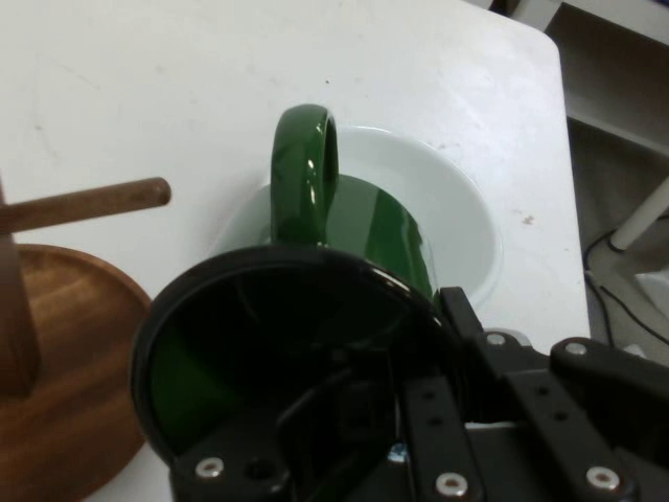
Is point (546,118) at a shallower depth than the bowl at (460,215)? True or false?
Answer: False
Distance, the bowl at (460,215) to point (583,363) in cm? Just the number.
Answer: 26.7
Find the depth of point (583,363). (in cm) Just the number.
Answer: 13.8
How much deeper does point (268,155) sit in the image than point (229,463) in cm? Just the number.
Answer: 35.0
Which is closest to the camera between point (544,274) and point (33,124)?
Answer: point (33,124)
